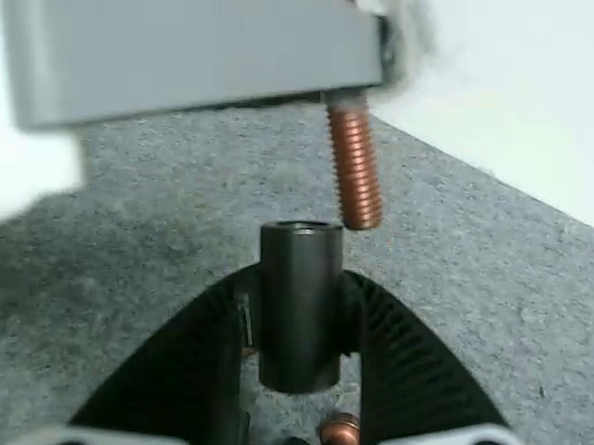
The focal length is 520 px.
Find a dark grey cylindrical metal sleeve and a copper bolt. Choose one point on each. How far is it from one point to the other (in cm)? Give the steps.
Dark grey cylindrical metal sleeve: at (299, 251), depth ≈ 11.3 cm
Copper bolt: at (353, 142), depth ≈ 11.6 cm
Gap in the image plane ≈ 2.7 cm
Depth gap = 11.6 - 11.3 = 0.3 cm
Straight-line distance = sqrt(gap in the image plane^2 + depth gap^2) = sqrt(2.7^2 + 0.3^2) = 2.7 cm
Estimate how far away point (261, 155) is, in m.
0.430
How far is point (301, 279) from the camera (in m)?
0.113
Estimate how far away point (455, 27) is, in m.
0.471
